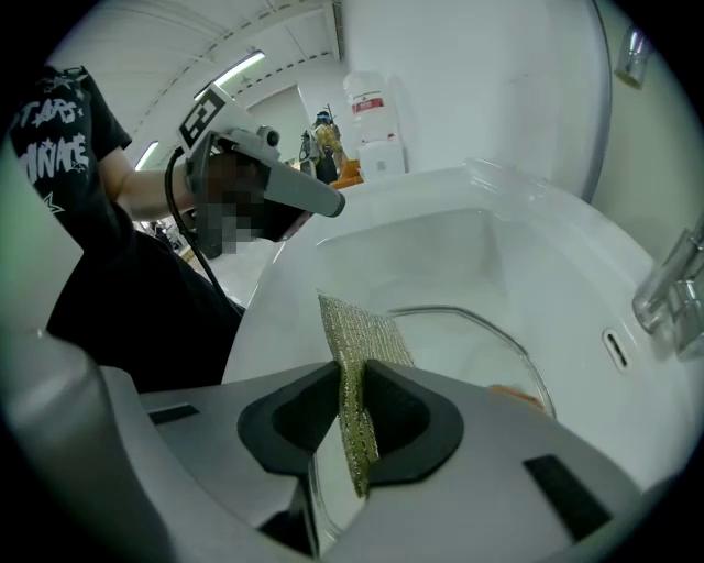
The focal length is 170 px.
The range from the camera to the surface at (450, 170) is 14.4 inches.
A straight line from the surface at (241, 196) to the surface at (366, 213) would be 9.8 inches long.
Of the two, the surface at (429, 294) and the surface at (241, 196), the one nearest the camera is the surface at (241, 196).
